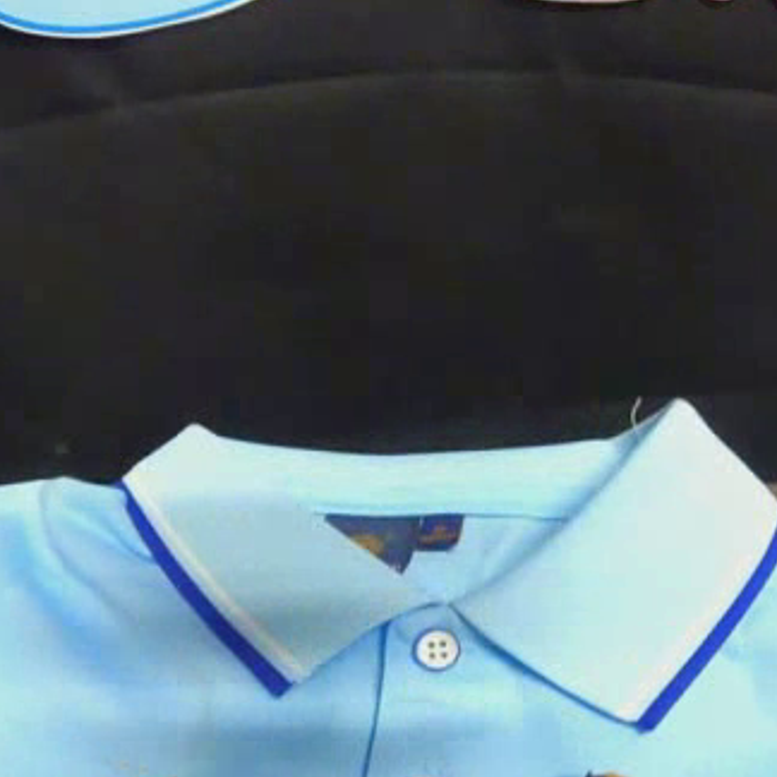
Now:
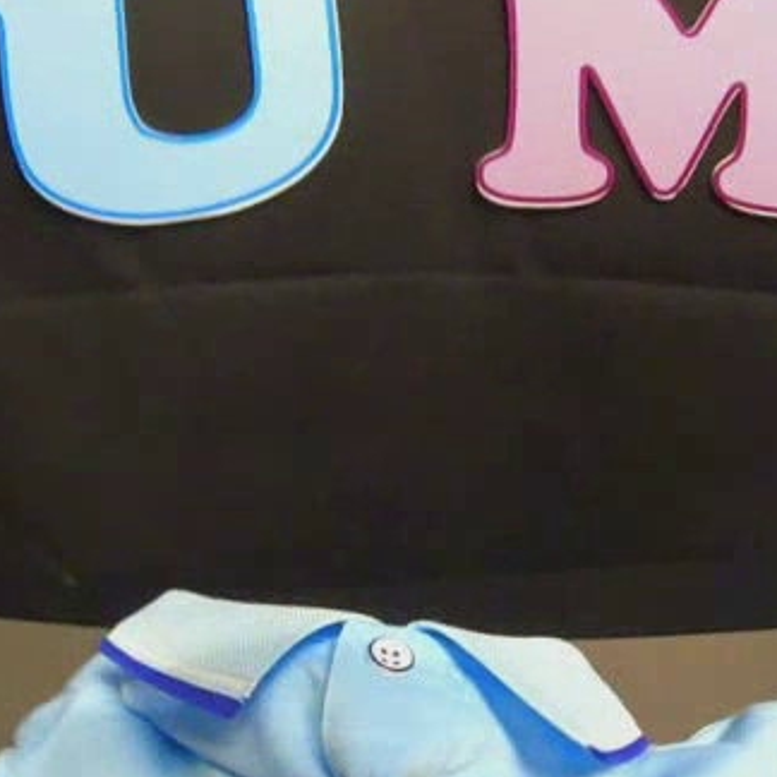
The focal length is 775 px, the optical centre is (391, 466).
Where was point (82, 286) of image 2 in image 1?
[47, 112]
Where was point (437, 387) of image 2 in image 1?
[467, 203]
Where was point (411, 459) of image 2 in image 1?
[439, 288]
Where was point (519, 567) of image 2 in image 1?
[559, 399]
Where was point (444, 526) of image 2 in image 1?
[480, 366]
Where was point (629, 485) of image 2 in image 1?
[686, 319]
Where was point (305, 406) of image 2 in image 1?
[314, 230]
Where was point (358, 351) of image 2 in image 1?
[373, 163]
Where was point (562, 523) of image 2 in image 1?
[612, 362]
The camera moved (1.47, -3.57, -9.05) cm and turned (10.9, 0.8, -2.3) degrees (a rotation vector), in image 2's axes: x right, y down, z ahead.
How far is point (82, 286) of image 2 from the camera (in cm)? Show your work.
Same point in image 1: (47, 112)
Lens distortion: too large to triangulate
Estimated depth ≈ 56.6 cm
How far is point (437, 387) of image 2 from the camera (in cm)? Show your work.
Same point in image 1: (467, 203)
Lens distortion: too large to triangulate
Estimated depth ≈ 65.0 cm
